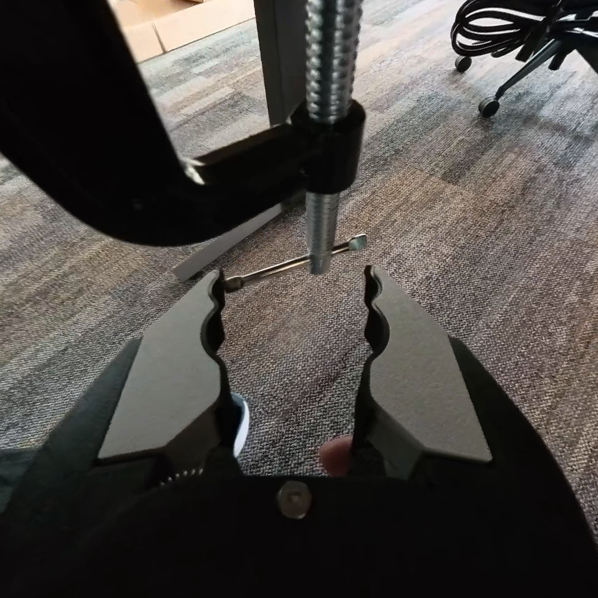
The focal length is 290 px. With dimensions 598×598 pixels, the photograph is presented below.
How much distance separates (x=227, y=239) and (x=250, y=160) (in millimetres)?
818

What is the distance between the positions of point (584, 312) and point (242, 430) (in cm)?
83.8

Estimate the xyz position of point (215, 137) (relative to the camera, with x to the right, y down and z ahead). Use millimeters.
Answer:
(-349, -672, 1203)

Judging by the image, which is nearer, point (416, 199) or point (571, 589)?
point (571, 589)

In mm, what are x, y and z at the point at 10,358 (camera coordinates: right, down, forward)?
(-739, 150, 734)

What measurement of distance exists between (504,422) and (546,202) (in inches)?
44.61

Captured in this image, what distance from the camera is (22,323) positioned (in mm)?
786

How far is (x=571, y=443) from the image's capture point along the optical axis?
0.56 meters

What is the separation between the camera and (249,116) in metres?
1.27

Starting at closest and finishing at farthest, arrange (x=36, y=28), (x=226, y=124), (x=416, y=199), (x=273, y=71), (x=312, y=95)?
(x=36, y=28), (x=312, y=95), (x=273, y=71), (x=416, y=199), (x=226, y=124)

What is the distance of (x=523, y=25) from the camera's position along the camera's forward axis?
0.37m

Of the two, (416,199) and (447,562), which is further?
(416,199)

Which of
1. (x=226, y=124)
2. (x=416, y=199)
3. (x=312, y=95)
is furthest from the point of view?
(x=226, y=124)

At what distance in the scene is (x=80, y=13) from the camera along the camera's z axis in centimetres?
3.8

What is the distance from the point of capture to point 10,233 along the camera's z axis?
978 mm

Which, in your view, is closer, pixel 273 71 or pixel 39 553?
pixel 39 553

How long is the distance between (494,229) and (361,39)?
1.48 meters

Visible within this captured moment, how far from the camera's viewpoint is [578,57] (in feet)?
4.45

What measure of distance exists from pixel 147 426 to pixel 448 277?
837 mm

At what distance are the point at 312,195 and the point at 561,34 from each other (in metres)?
0.50

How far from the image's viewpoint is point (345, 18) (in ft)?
0.21

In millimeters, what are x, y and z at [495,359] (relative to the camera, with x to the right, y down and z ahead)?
(442, 135, 657)

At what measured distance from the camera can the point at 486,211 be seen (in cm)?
89.2
